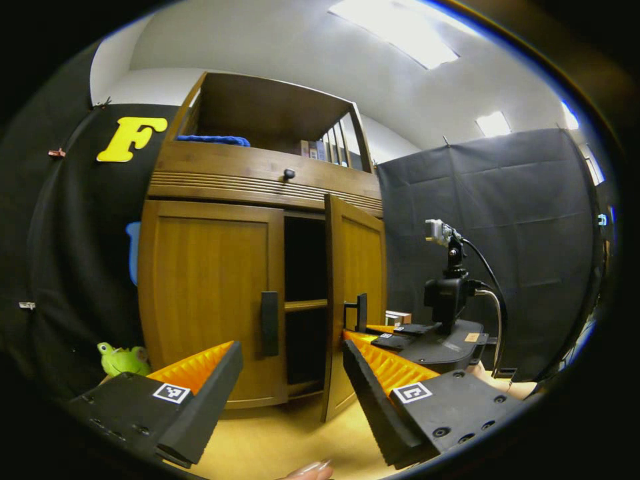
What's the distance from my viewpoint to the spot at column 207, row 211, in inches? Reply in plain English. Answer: 13.9 in, roughly.
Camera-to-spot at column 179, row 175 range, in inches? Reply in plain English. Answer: Roughly 13.1 in from the viewpoint.
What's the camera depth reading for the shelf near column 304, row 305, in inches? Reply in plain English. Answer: It's 18.1 in away.
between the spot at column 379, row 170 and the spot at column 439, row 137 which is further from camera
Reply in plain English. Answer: The spot at column 439, row 137 is deeper.
